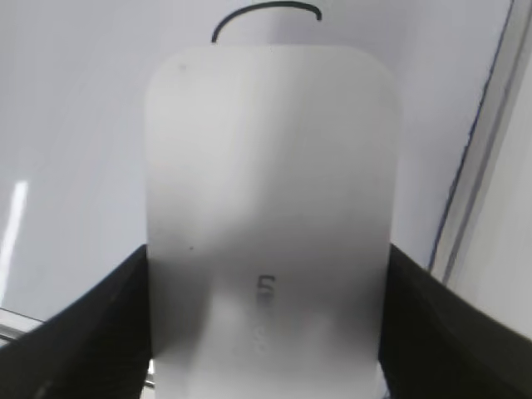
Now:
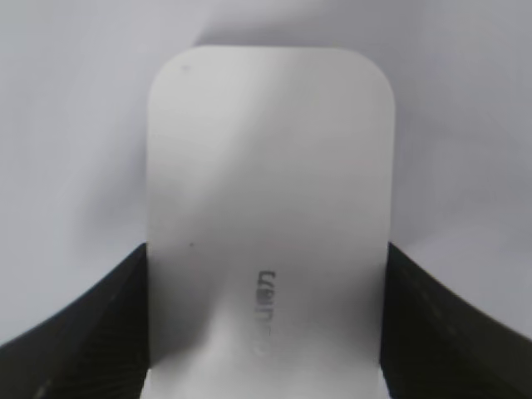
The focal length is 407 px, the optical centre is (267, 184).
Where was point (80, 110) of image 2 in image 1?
out of view
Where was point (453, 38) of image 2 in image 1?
out of view
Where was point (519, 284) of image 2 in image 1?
out of view
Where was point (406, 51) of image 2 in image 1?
out of view
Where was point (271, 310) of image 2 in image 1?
moved
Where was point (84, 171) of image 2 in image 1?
out of view
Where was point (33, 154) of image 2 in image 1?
out of view
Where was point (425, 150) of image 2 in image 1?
out of view
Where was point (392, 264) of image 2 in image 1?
on the gripper
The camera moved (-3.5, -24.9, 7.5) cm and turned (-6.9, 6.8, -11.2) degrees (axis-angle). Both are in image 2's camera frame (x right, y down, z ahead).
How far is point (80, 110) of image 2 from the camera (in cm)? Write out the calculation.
Match in image 1: out of view, so can't triangulate
Depth: about 13.2 cm
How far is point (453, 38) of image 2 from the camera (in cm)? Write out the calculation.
Match in image 1: out of view, so can't triangulate
Depth: about 13.1 cm
